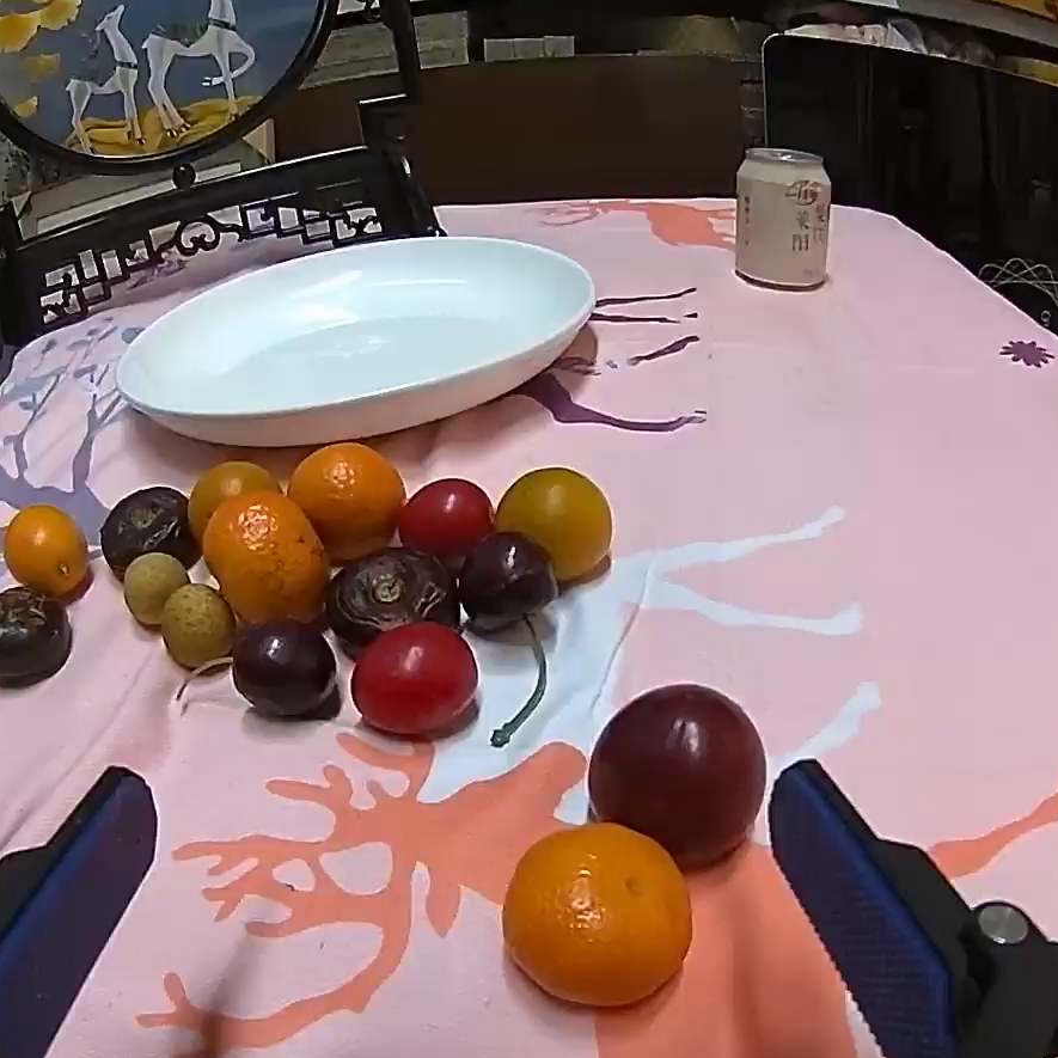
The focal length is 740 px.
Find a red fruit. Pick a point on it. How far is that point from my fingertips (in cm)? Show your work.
Where the fingertips would meet: pixel (473, 763), depth ≈ 12.9 cm
Red fruit: pixel (414, 684), depth ≈ 18.5 cm
Ahead = object depth - fingertip depth = 18.5 - 12.9 = 5.6 cm
Right of the fingertips ≈ -1.5 cm
Down from the fingertips ≈ -0.5 cm
Distance = sqrt(ahead^2 + right^2 + down^2) = sqrt(5.6^2 + (-1.5)^2 + (-0.5)^2) = 5.8 cm
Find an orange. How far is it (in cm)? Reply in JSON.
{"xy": [599, 899], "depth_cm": 12.5}
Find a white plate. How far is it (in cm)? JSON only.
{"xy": [393, 332], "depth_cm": 41.5}
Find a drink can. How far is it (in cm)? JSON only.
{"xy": [778, 187], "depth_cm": 39.5}
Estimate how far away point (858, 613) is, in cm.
20.8
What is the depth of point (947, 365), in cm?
32.7
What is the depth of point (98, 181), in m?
1.227
